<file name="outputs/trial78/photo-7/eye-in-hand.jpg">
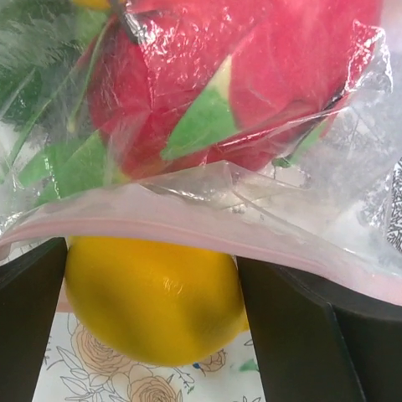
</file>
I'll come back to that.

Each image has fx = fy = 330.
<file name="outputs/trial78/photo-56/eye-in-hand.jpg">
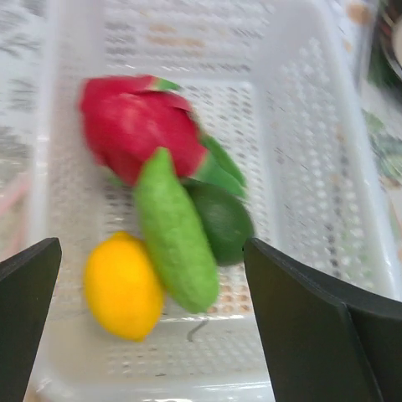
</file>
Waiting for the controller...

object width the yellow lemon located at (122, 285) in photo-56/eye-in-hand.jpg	2.4 inches
